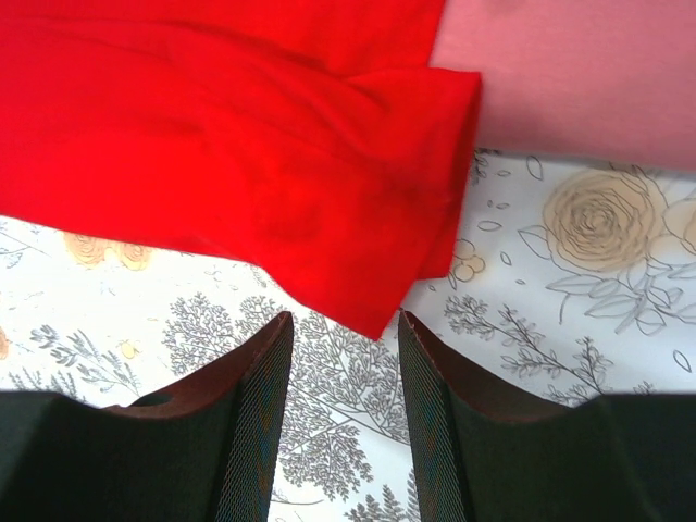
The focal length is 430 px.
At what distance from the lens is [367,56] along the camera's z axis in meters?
0.151

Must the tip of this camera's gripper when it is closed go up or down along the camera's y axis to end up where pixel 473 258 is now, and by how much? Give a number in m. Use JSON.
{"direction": "up", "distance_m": 0.022}

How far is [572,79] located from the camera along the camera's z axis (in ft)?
0.408

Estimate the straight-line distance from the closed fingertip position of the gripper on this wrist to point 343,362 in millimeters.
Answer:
68

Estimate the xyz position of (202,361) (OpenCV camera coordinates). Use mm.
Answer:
(-84, 55, 246)

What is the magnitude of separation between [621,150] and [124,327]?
27.2cm

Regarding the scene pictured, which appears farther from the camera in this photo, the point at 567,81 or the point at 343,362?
the point at 343,362

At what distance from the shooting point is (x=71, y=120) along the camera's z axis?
224mm

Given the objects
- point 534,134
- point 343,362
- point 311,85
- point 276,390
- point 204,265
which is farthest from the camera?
point 204,265

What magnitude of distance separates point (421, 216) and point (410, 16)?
66mm

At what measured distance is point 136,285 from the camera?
0.255 metres

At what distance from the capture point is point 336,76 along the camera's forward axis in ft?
0.517

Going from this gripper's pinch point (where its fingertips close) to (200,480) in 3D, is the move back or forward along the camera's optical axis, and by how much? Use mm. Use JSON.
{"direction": "back", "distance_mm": 90}

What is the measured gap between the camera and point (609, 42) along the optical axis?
119 millimetres

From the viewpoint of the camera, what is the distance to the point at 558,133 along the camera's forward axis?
5.24 inches

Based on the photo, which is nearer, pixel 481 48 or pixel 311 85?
pixel 481 48

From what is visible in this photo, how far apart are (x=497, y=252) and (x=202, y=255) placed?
151 mm

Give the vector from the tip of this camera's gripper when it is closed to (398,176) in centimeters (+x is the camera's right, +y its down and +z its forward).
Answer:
(1.9, -5.1, 0.4)

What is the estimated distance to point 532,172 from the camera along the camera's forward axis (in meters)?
0.164

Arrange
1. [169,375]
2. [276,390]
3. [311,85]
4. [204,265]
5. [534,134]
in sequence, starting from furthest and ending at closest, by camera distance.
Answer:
[169,375] → [204,265] → [311,85] → [534,134] → [276,390]

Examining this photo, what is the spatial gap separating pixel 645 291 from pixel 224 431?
15.8cm

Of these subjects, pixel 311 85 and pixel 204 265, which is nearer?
pixel 311 85

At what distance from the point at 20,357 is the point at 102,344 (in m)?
0.093

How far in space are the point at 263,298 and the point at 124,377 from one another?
0.414 ft

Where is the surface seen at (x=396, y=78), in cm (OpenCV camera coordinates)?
(1.7, -6.4, 14.7)

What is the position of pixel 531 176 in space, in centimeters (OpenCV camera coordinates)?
(7.1, -3.4, 16.4)

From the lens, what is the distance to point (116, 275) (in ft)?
0.853
